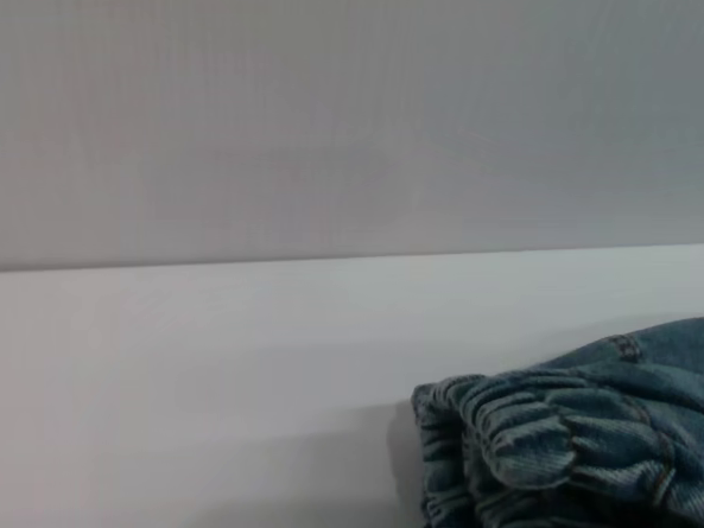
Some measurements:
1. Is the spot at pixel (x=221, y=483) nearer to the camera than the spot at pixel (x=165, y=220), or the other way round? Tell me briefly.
The spot at pixel (x=221, y=483) sits closer.
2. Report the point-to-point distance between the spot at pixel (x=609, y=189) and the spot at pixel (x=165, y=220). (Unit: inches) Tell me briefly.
It's about 7.6 in.
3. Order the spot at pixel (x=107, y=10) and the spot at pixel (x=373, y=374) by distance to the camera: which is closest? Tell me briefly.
That's the spot at pixel (x=107, y=10).
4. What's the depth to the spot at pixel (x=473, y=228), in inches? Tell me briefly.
About 13.1 in from the camera.
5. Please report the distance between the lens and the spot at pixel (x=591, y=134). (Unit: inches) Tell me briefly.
Somewhere near 11.7 in.
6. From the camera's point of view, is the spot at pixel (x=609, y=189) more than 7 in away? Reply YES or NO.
YES
